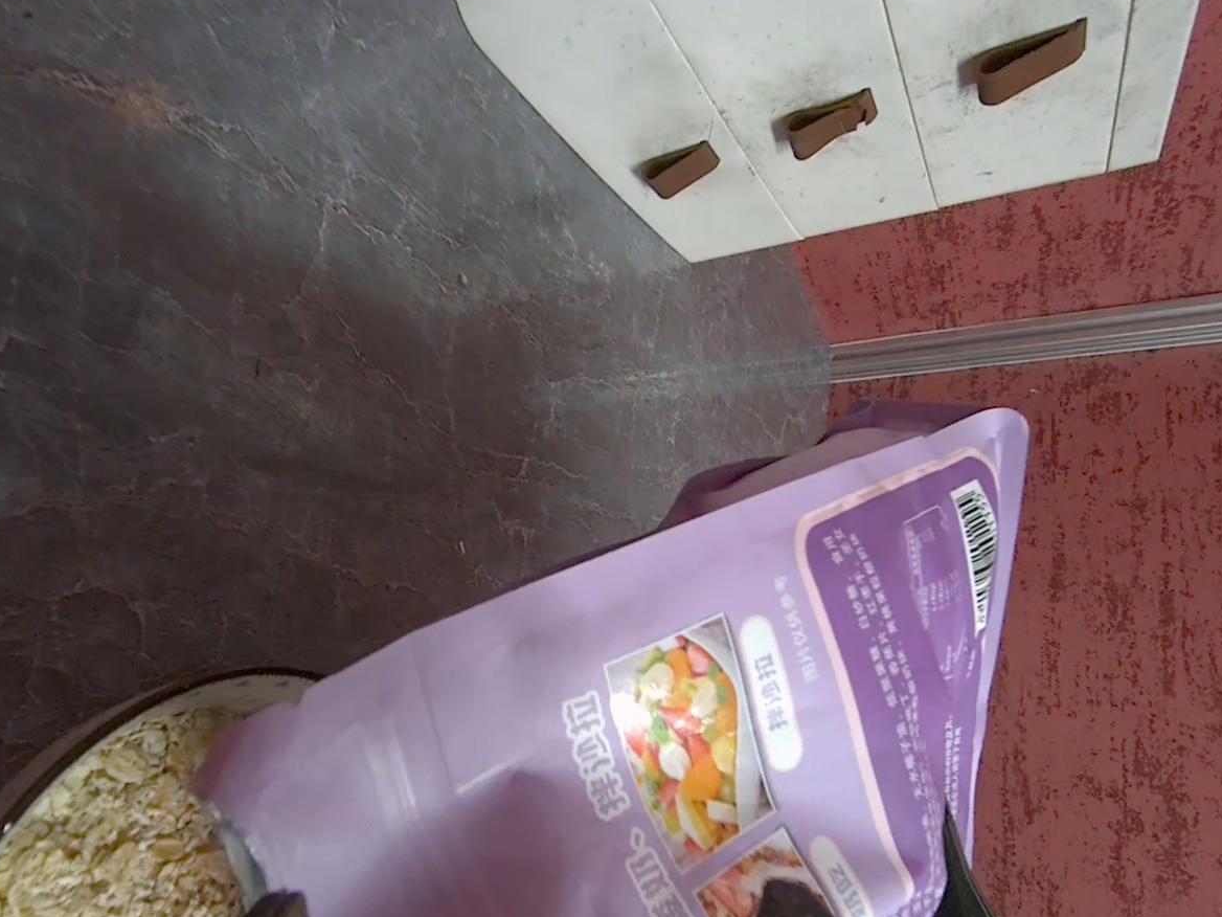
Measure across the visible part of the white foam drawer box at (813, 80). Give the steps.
Actual size ≈ 28.6 cm
Edges: (510, 80), (1178, 80)
Size in the image = 1178 − 510 = 668 px
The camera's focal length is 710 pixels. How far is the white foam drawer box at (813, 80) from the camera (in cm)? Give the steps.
Distance = focal length × actual size ÷ size in the image = 710 × 28.6 ÷ 668 = 30.4 cm
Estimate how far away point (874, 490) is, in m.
0.174
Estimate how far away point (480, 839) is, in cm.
11.8
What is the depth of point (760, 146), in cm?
36.0
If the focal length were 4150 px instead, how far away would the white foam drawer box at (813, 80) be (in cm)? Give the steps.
Distance = focal length × actual size ÷ size in the image = 4150 × 28.6 ÷ 668 = 177.7 cm
